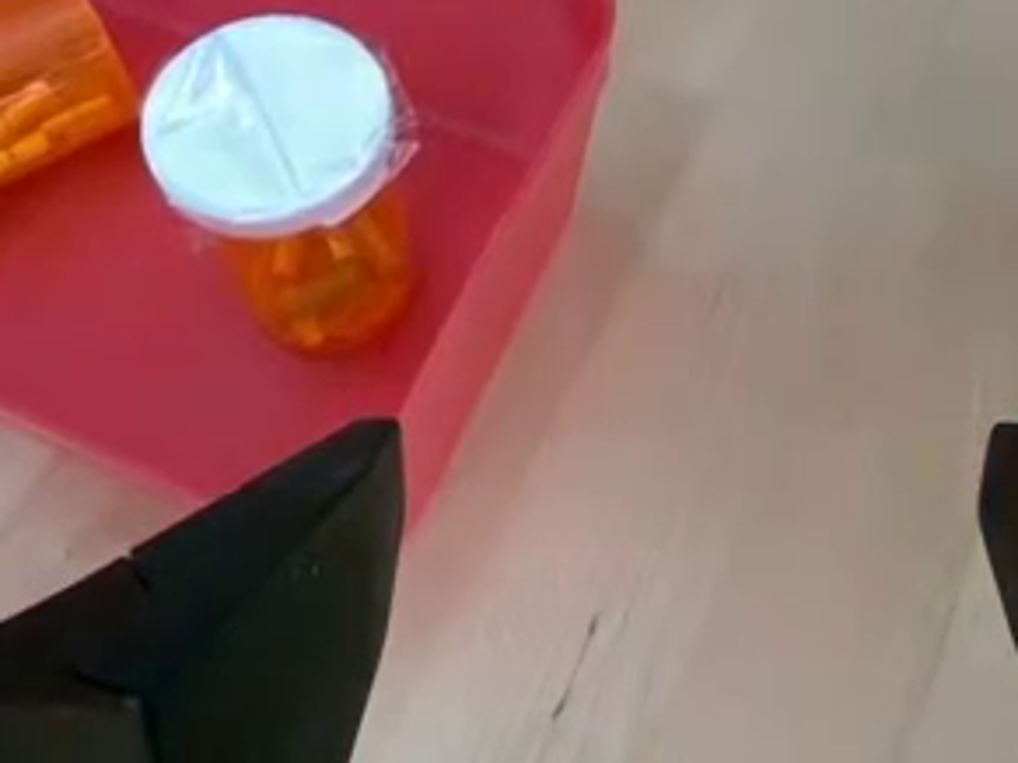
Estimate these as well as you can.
Question: Range to the white cap located at (x=271, y=110)?
Answer: 8.0 inches

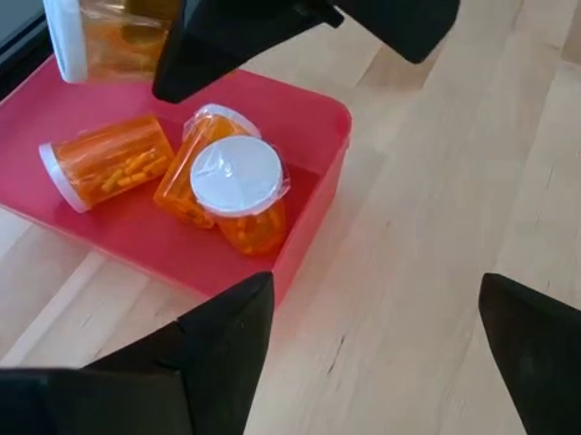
Question: Range to the orange bottle located at (x=118, y=155)?
Answer: 9.6 inches

